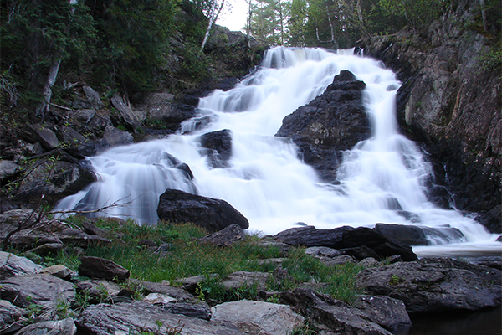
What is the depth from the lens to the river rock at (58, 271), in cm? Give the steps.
Edges: (43, 268), (71, 275)
Actual size parallel to the image plane ≈ 33.1 cm
Size in the image = √((71 - 43)² + (275 - 268)²) = 29 px
Focal length ≈ 310 px
Distance from the camera = focal length · actual size / size in the image = 310 · 33.1 / 29 = 353.8 cm
